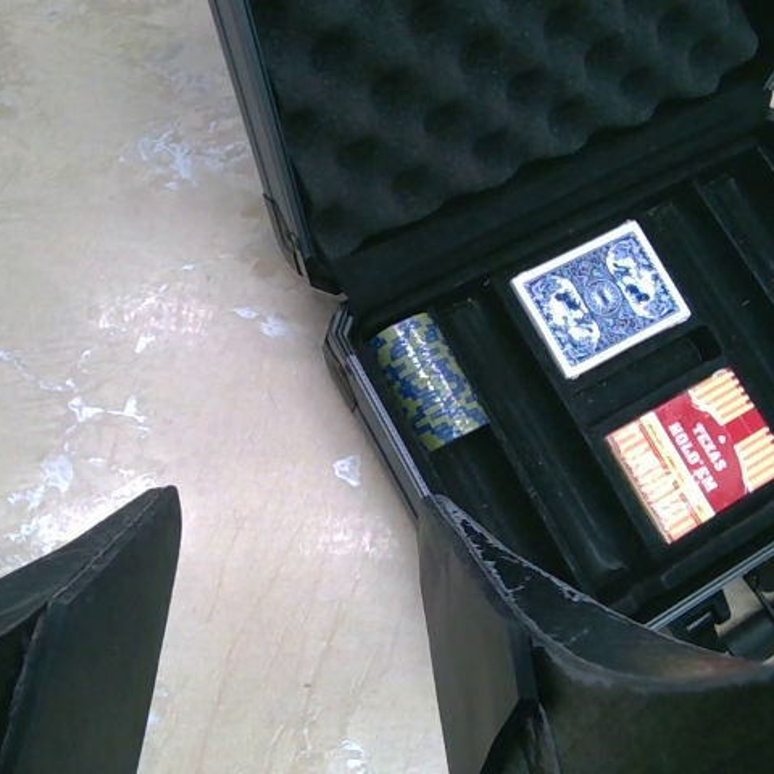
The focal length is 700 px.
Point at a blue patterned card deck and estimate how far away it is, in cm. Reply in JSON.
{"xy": [602, 299], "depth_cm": 39.8}
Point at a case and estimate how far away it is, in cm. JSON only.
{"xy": [482, 128], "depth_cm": 35.5}
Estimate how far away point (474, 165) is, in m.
0.365
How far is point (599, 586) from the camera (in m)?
0.366
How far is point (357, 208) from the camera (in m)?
0.342
